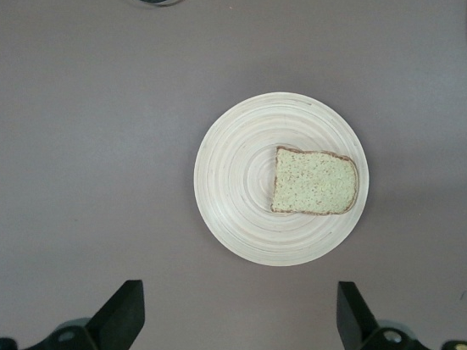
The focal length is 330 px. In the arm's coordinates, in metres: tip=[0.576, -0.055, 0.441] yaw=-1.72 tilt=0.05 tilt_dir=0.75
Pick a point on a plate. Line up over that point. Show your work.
Plate: pixel (235, 166)
Spot straight below the gripper: (264, 195)
Gap right in the picture ≈ -0.053 m
Gap up in the picture ≈ 0.055 m
Picture right, in the arm's axes = (cos(yaw), sin(yaw)) = (cos(-1.72), sin(-1.72)) = (-0.149, -0.989)
Picture up, in the arm's axes = (-sin(yaw), cos(yaw)) = (0.989, -0.149)
Move = gap right × picture right + gap up × picture up = -0.053 × (-0.149, -0.989) + 0.055 × (0.989, -0.149) = (0.062, 0.044) m
Target = tip + move = (0.576, -0.055) + (0.062, 0.044) = (0.638, -0.011) m
Distance to move = √(0.062² + 0.044²) = 0.076 m
Lined up to begin with (within 0.02 m)? 0.076 ≥ 0.02, so no
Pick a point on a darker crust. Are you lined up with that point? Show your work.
Darker crust: pixel (295, 151)
Spot straight below the gripper: (264, 195)
Gap right in the picture ≈ 0.055 m
Gap up in the picture ≈ 0.081 m
Picture right, in the arm's axes = (cos(yaw), sin(yaw)) = (cos(-1.72), sin(-1.72)) = (-0.149, -0.989)
Picture up, in the arm's axes = (-sin(yaw), cos(yaw)) = (0.989, -0.149)
Move = gap right × picture right + gap up × picture up = 0.055 × (-0.149, -0.989) + 0.081 × (0.989, -0.149) = (0.072, -0.066) m
Target = tip + move = (0.576, -0.055) + (0.072, -0.066) = (0.648, -0.121) m
Distance to move = √(0.072² + (-0.066)²) = 0.098 m
Lined up (within 0.02 m)? 0.098 ≥ 0.02, so no
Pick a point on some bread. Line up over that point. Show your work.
Bread: pixel (315, 183)
Spot straight below the gripper: (264, 195)
Gap right in the picture ≈ 0.089 m
Gap up in the picture ≈ 0.025 m
Picture right, in the arm's axes = (cos(yaw), sin(yaw)) = (cos(-1.72), sin(-1.72)) = (-0.149, -0.989)
Picture up, in the arm's axes = (-sin(yaw), cos(yaw)) = (0.989, -0.149)
Move = gap right × picture right + gap up × picture up = 0.089 × (-0.149, -0.989) + 0.025 × (0.989, -0.149) = (0.011, -0.092) m
Target = tip + move = (0.576, -0.055) + (0.011, -0.092) = (0.587, -0.147) m
Distance to move = √(0.011² + (-0.092)²) = 0.093 m
Lined up to begin with (within 0.02 m)? 0.093 ≥ 0.02, so no
